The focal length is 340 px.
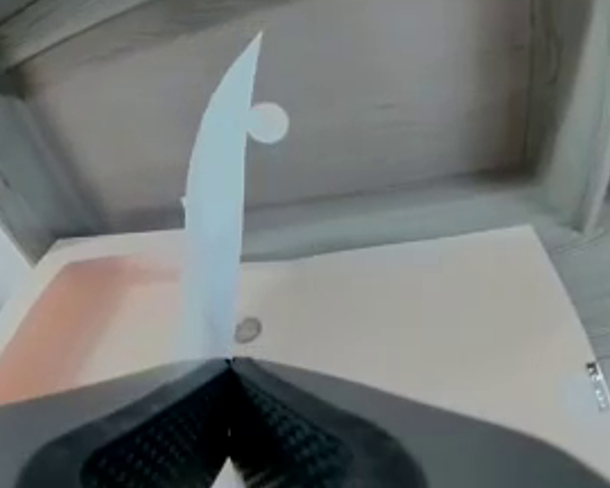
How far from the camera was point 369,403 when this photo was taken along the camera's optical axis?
0.090 m

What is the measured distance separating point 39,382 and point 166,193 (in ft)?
0.916

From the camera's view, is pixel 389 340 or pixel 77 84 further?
pixel 77 84

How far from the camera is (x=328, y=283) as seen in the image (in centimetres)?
32.8

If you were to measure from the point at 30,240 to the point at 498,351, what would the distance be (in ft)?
1.654

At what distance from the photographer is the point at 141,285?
0.367 metres

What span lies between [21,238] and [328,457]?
17.26 inches

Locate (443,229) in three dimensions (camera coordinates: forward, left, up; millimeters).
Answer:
(354, -145, 13)

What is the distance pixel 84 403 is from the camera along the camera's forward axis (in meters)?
0.070

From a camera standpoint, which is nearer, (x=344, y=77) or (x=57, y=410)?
(x=57, y=410)

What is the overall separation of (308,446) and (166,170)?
402 millimetres

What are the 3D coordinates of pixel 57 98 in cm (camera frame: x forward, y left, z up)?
(33.1, 30.7, 17.8)

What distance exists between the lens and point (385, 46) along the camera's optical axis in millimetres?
308

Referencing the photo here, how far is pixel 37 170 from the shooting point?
14.09 inches

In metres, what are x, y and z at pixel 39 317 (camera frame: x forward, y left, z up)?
(0.285, 0.266, -0.084)

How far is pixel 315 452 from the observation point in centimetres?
7.8

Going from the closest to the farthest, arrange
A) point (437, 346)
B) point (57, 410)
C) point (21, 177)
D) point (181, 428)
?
point (57, 410), point (181, 428), point (437, 346), point (21, 177)

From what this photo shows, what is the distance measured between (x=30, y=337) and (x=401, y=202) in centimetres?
42.8

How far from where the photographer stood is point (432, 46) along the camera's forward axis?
1.005ft

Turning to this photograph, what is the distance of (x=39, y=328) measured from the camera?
28.3 cm

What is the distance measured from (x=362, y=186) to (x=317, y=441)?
37.3 cm

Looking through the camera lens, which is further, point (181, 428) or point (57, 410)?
point (181, 428)

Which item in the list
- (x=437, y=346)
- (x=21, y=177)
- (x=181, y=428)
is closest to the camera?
(x=181, y=428)
